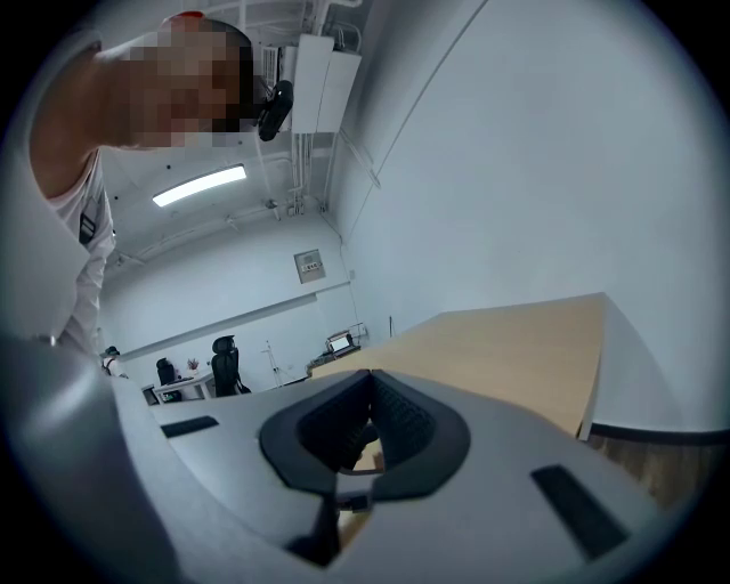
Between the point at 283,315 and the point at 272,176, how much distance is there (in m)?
2.15

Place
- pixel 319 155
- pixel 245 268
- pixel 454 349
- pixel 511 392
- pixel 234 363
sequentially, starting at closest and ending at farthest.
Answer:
pixel 511 392 → pixel 454 349 → pixel 234 363 → pixel 319 155 → pixel 245 268

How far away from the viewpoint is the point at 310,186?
7.969 feet

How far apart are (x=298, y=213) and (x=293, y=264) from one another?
942 millimetres

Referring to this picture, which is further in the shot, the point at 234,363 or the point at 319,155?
the point at 319,155

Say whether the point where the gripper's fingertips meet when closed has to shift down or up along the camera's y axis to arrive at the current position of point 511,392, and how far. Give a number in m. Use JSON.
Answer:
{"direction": "down", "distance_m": 0.158}

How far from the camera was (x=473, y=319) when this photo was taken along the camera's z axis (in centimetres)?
79.4

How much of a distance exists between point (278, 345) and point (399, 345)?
248.5 centimetres

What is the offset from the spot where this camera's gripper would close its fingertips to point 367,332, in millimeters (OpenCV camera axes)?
(22, 738, 3021)

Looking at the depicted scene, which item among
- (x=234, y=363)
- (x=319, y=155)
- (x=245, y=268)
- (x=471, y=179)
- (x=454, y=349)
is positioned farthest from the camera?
(x=245, y=268)

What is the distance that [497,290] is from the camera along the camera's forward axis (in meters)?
0.78

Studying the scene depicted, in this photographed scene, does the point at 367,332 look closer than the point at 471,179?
No

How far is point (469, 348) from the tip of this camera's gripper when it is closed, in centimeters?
57.8

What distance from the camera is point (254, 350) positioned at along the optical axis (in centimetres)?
248.6

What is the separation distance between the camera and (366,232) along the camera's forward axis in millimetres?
1959

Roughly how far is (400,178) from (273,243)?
2.41 meters

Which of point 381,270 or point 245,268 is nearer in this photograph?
point 381,270

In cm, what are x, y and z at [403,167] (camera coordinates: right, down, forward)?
(26.5, -90.1, 109.5)

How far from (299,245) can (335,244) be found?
640 mm

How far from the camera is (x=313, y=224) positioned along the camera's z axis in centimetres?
291.2

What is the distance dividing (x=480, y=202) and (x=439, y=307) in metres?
0.78

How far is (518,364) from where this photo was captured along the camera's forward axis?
330 mm

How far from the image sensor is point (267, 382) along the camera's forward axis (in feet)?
8.14

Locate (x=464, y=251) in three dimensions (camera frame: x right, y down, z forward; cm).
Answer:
(56.3, -22.1, 90.4)

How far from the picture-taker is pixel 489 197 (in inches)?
25.91

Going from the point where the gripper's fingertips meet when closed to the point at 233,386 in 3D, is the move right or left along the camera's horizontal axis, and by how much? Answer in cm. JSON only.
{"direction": "left", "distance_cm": 129.6}

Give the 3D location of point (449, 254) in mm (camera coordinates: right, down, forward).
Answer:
(522, -220, 1012)
